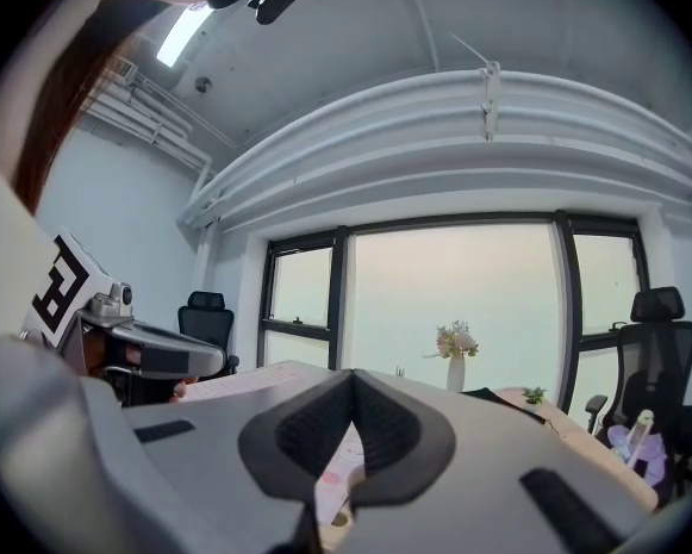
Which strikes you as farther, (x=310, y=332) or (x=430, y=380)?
(x=310, y=332)

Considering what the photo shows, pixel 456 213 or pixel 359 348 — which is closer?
pixel 456 213

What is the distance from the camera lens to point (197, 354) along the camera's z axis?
0.125 m

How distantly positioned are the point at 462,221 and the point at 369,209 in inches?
25.95

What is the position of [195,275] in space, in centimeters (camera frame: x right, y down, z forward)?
(-180.2, -2.4, 181.8)

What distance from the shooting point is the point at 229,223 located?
1970 millimetres

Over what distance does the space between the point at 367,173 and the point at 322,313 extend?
1.172 meters

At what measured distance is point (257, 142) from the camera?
1.792m

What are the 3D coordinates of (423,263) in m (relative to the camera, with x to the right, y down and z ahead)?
(0.559, -0.097, 1.229)

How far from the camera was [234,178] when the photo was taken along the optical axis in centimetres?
113.4

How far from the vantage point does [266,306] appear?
1.822m

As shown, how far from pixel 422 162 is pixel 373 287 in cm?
94.7

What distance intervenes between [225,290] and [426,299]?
78.23 inches

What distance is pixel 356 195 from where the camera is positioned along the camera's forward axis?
1.181m

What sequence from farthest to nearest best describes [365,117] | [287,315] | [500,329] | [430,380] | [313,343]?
1. [287,315]
2. [313,343]
3. [430,380]
4. [500,329]
5. [365,117]

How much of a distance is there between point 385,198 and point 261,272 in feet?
4.826

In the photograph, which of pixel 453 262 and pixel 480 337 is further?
pixel 453 262

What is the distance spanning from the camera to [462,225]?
1.121 m

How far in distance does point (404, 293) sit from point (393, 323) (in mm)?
232

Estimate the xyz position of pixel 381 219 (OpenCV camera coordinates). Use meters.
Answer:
(0.273, -0.443, 1.335)

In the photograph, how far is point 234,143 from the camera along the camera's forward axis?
1989mm

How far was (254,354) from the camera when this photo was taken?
1.699 meters

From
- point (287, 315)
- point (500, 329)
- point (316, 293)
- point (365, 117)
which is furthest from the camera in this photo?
point (287, 315)
